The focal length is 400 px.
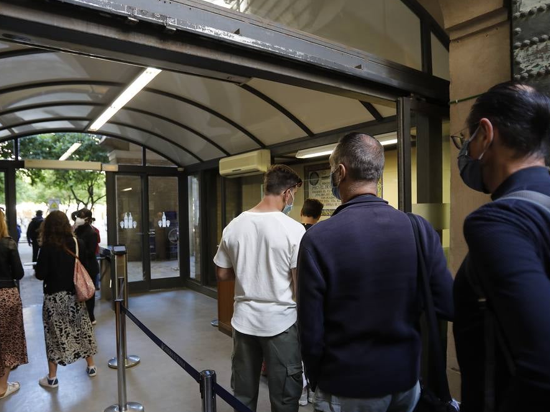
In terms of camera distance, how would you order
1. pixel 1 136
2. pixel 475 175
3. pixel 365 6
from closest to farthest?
1. pixel 475 175
2. pixel 365 6
3. pixel 1 136

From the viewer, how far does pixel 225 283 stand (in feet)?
18.9

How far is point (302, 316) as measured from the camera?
1.67 metres

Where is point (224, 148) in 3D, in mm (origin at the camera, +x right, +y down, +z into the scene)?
(-950, -1065, 7598)

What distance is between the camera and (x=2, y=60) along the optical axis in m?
4.29

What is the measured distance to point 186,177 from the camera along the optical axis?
30.9 ft

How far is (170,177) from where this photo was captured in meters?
9.42

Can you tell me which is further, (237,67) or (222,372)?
(222,372)

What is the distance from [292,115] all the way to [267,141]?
3.74 ft

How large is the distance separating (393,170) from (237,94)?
2.39 meters

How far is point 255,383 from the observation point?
2.60 m

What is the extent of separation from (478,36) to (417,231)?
1.95 metres

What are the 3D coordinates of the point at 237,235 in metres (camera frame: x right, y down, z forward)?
(-0.25, 0.20, 2.63)

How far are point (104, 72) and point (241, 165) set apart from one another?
106 inches

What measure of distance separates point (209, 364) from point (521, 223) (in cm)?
436

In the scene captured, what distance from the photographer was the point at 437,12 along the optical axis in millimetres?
4822

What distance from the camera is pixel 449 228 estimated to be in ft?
10.8

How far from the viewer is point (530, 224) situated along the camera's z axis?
35.5 inches

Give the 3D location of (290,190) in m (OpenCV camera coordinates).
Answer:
(0.11, -0.11, 2.85)

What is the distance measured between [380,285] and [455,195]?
1707 millimetres

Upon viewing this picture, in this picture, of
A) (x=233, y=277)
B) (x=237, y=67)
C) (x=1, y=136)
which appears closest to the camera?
(x=237, y=67)

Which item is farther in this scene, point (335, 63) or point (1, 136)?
point (1, 136)

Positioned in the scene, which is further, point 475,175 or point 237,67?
point 237,67
